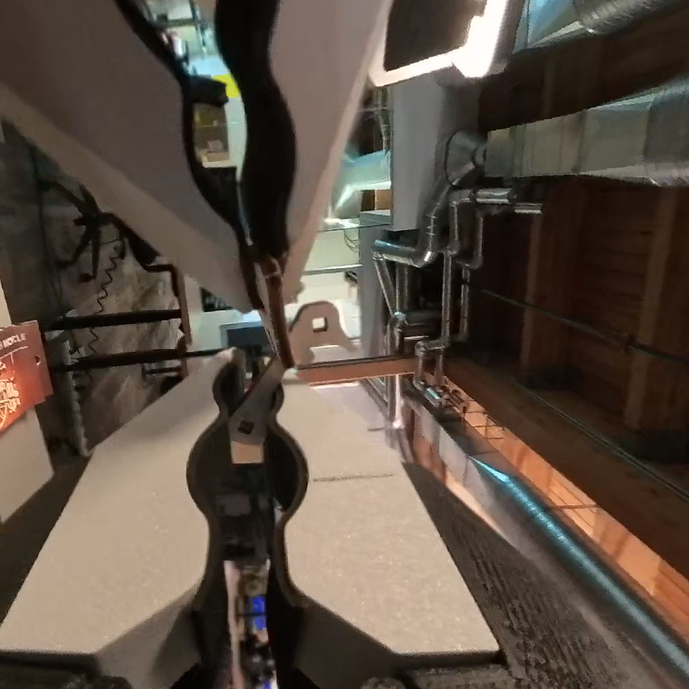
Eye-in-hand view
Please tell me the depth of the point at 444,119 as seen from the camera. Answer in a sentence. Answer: The point at 444,119 sits 203.6 inches from the camera.
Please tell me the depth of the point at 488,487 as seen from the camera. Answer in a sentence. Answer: The point at 488,487 sits 160.4 inches from the camera.
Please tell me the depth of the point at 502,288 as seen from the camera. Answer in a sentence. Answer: The point at 502,288 sits 211.1 inches from the camera.
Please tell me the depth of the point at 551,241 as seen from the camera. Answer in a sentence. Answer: The point at 551,241 sits 171.8 inches from the camera.
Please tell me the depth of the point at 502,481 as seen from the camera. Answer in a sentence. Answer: The point at 502,481 sits 156.2 inches from the camera.
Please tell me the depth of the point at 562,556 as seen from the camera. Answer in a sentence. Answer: The point at 562,556 sits 126.6 inches from the camera.
